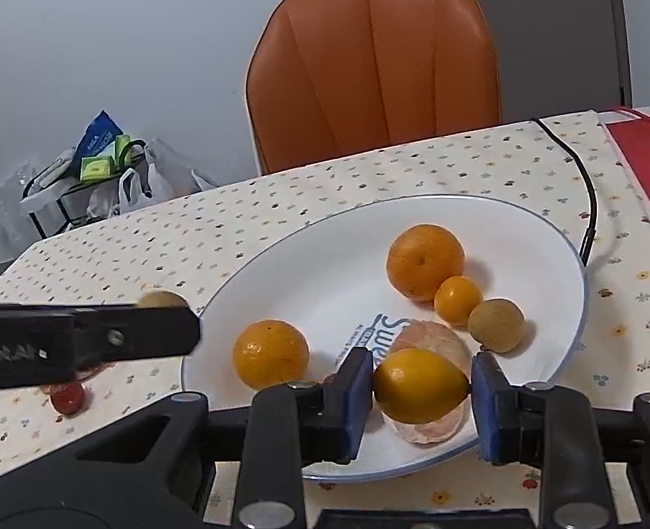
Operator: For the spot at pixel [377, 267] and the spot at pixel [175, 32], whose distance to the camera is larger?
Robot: the spot at pixel [175, 32]
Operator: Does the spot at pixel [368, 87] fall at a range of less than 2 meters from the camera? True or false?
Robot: true
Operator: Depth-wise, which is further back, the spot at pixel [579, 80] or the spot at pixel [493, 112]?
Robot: the spot at pixel [579, 80]
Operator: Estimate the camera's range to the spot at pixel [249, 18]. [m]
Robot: 1.79 meters
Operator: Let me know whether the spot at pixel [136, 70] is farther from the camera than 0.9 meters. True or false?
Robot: true
